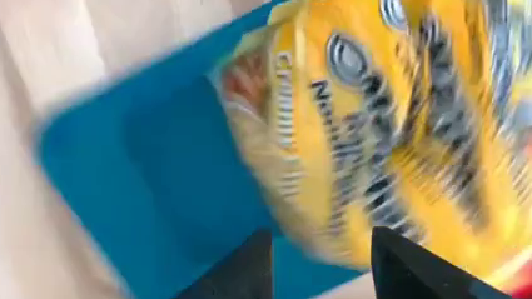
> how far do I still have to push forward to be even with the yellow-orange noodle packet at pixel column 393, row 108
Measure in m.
0.047
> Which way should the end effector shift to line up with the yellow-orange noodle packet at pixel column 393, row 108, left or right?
right
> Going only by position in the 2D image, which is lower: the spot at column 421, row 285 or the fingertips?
the spot at column 421, row 285
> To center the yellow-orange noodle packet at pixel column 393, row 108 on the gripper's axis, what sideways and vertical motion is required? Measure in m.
right: 0.027, up: 0.027
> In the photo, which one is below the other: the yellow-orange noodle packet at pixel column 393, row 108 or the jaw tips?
the jaw tips
